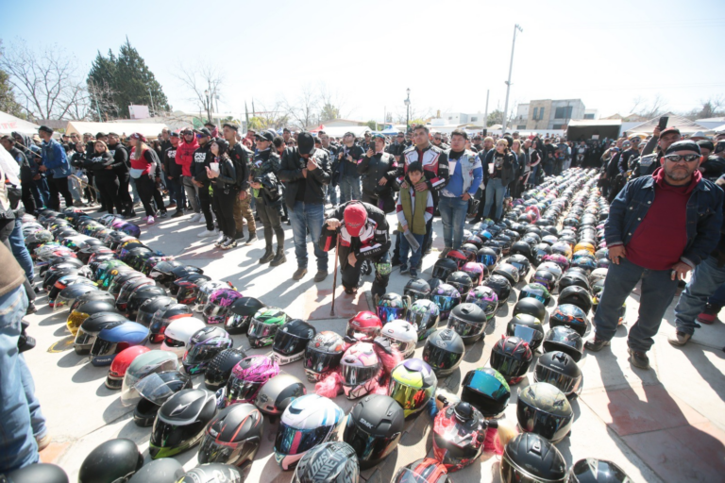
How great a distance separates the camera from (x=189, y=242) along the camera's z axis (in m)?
8.24

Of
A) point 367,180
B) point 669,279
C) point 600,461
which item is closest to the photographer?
point 600,461

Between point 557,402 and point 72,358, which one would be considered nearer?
point 557,402

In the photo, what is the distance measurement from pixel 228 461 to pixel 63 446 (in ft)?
5.25

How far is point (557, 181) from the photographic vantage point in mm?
15422

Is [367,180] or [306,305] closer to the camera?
[306,305]

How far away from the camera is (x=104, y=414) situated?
10.5 ft

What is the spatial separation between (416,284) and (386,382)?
1761 mm

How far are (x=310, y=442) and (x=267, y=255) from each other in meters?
4.88

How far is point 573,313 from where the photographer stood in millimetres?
4215

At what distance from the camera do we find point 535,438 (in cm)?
251

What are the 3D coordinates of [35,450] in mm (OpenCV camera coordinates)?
(-2391, 1529, 2402)

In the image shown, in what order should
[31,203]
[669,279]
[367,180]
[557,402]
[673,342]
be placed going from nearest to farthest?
[557,402], [669,279], [673,342], [367,180], [31,203]

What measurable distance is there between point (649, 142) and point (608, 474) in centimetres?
932

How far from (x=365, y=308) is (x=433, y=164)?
2.82 metres

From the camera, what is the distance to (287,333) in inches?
148

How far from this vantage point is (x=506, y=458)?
2.47 metres

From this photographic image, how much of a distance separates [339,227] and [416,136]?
228 cm

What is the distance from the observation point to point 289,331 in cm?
379

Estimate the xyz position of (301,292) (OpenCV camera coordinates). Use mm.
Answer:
(-1055, 891, 5691)

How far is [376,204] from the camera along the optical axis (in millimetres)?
7977

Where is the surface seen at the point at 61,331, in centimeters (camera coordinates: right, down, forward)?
(-415, 124, 453)
